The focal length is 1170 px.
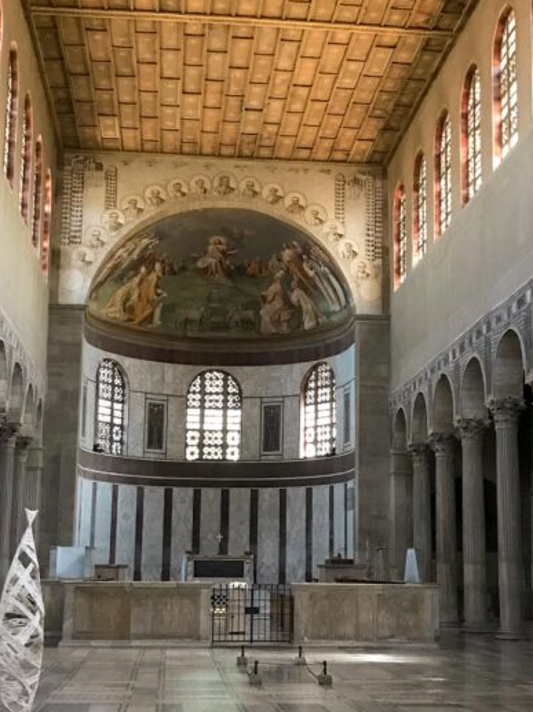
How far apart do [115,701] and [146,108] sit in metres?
22.1

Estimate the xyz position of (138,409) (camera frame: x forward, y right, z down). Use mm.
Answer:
(39950, -4342, 1826)

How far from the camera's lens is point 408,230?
105ft

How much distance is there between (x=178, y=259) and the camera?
38.3 m

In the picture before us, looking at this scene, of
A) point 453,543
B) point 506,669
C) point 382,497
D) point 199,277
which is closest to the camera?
point 506,669

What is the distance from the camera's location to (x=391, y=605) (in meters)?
21.0

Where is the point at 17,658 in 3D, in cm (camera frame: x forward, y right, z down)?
(788, -167, 203)

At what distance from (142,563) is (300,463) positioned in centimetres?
622

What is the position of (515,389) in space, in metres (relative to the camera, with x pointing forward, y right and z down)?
(23.09, 4.94, 0.66)

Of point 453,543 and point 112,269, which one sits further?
point 112,269

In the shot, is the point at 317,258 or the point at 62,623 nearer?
the point at 62,623

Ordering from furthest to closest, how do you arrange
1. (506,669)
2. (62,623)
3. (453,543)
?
1. (453,543)
2. (62,623)
3. (506,669)

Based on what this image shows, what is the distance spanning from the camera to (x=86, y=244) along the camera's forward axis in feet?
110

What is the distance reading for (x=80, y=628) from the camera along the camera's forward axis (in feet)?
67.1

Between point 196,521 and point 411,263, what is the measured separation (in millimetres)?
13131

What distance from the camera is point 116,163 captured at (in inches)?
1343

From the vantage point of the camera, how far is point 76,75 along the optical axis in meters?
29.4

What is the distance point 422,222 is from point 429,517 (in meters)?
7.79

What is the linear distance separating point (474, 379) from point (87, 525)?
15617 mm

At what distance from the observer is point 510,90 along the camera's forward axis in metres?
23.6

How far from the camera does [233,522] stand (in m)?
39.8

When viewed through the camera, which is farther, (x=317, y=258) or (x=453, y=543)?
(x=317, y=258)

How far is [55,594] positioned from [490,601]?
1417 centimetres
